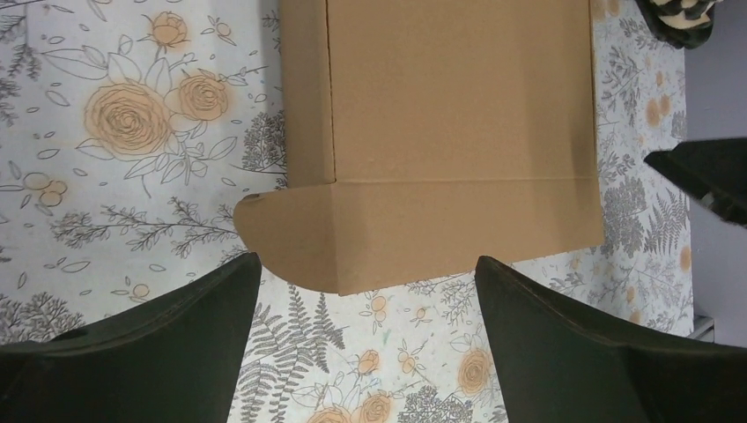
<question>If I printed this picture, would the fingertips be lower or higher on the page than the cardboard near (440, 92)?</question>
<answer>Lower.</answer>
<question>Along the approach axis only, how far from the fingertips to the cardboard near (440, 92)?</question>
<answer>Around 12.6 centimetres.</answer>
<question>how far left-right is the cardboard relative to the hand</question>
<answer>Right by 4.2 centimetres.</answer>
